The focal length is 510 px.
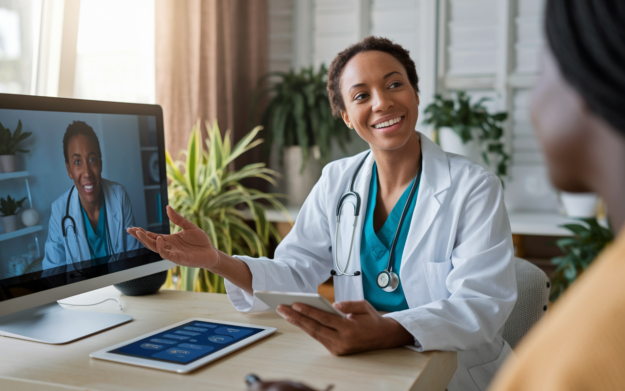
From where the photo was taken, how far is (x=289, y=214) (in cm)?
293

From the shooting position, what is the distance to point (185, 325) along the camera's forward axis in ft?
3.52

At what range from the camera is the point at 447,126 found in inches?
109

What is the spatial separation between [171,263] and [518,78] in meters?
2.36

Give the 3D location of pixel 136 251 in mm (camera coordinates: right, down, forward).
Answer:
(-417, 134, 1200)

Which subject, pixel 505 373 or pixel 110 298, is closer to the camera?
pixel 505 373

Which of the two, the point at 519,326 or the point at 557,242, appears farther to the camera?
the point at 557,242

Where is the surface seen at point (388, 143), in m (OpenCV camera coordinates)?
(0.22, -0.15, 1.44)

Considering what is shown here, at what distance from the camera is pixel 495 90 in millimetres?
2955

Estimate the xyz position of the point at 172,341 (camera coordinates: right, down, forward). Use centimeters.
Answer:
(-27, 28, 97)

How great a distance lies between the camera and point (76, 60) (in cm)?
219

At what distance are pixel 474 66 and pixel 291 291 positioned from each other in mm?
2169

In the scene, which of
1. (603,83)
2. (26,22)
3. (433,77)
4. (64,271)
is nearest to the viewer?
(603,83)

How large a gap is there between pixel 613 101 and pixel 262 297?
620 millimetres

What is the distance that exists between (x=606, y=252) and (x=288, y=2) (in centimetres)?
321

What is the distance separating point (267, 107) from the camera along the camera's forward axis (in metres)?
3.14

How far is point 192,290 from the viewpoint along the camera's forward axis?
7.45 ft

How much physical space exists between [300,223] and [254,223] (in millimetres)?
1547

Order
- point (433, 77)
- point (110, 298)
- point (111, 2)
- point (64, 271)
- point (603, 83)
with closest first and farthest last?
1. point (603, 83)
2. point (64, 271)
3. point (110, 298)
4. point (111, 2)
5. point (433, 77)

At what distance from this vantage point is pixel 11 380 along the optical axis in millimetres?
826

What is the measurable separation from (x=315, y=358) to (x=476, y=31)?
256 centimetres

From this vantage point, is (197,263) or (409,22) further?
(409,22)

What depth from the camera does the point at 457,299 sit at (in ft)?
3.44
